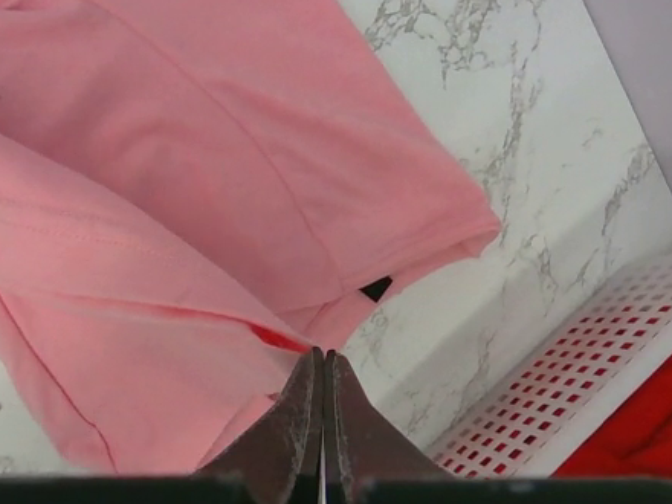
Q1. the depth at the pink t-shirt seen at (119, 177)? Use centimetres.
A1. roughly 27.6 centimetres

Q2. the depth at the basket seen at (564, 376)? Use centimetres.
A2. roughly 32.1 centimetres

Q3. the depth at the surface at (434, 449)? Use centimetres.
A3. roughly 34.7 centimetres

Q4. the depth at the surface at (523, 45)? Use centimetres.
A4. roughly 35.5 centimetres

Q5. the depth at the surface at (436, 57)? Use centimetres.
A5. roughly 33.4 centimetres

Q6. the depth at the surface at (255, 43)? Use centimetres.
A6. roughly 29.5 centimetres

